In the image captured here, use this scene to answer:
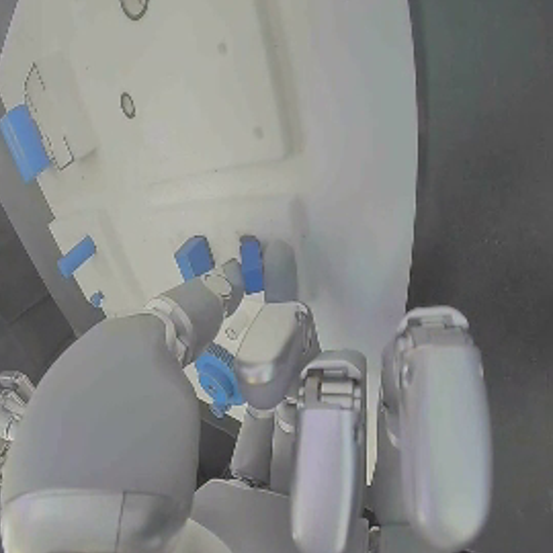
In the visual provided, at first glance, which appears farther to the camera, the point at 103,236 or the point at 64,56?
the point at 103,236

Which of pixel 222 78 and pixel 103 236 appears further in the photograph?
pixel 103 236

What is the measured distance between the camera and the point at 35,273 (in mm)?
831

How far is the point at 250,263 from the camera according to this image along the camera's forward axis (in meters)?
0.13

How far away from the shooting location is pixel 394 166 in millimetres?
103

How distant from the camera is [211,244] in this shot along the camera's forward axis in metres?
0.16

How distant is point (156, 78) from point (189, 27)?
0.099 feet

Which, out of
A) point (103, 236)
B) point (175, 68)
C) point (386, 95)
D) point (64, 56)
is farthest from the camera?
point (103, 236)

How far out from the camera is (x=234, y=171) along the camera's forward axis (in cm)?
13.5

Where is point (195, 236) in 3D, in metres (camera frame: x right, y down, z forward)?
(-0.048, -0.020, 0.160)

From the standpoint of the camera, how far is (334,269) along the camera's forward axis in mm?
137

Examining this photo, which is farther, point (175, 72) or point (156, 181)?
point (156, 181)

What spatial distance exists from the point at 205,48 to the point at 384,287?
11.6 centimetres

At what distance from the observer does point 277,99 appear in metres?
0.10

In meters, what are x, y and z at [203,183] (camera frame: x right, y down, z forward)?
(-0.039, -0.042, 0.146)

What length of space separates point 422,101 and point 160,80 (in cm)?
11.4

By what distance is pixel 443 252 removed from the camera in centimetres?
11.3

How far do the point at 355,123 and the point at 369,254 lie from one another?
0.05 meters

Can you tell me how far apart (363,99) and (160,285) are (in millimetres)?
191

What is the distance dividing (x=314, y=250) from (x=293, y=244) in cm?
1.1

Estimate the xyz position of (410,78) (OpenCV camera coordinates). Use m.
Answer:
(0.049, -0.056, 0.086)

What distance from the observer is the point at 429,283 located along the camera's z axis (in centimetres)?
12.2

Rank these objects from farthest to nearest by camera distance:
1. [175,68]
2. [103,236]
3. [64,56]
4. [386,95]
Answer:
1. [103,236]
2. [64,56]
3. [175,68]
4. [386,95]
